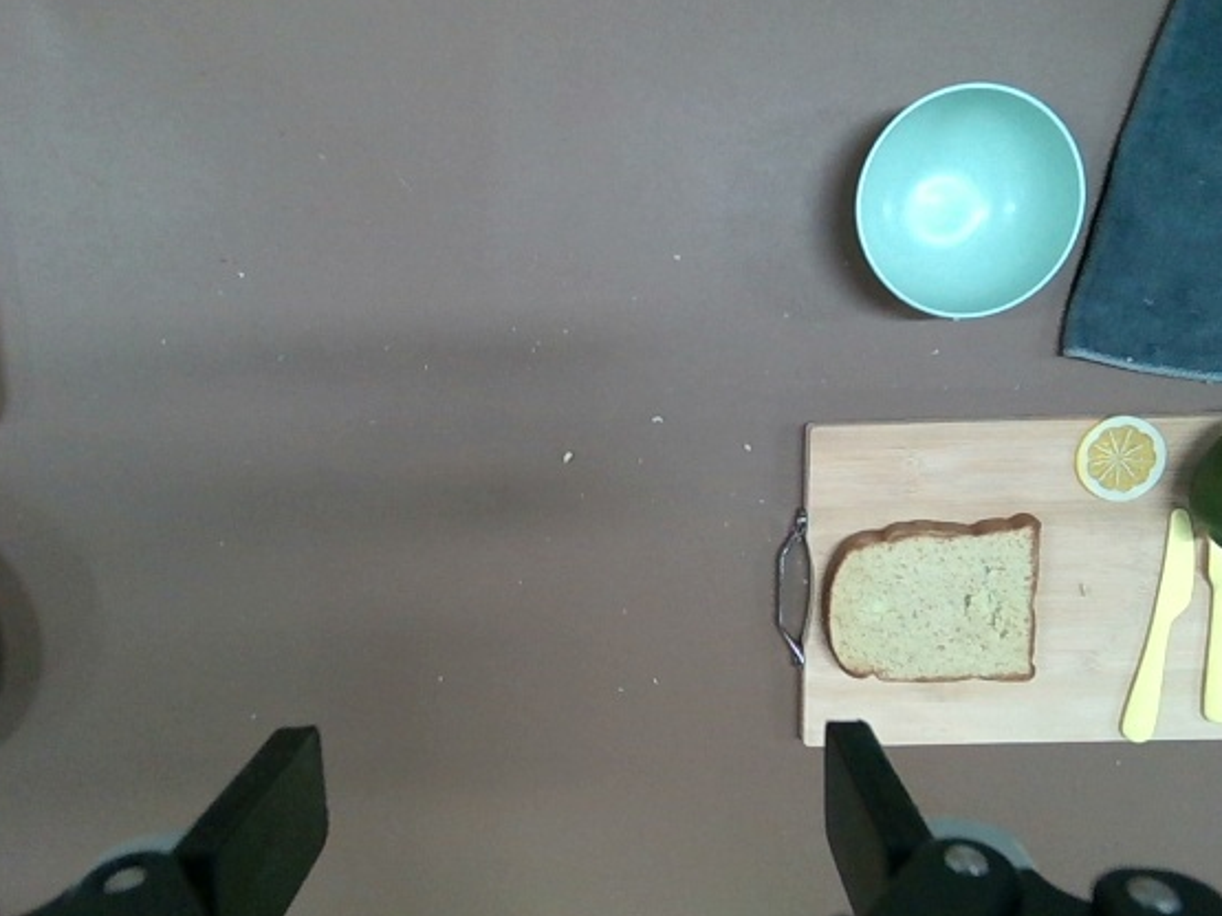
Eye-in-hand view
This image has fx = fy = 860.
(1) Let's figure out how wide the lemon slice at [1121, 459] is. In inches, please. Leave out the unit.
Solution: 2.4
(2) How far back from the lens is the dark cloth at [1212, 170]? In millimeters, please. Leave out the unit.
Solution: 533
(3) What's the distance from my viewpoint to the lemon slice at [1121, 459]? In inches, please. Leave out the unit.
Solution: 22.1
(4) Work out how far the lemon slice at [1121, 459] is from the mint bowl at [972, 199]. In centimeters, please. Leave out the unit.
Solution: 20.1
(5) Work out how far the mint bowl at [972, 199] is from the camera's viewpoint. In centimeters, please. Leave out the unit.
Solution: 53.1
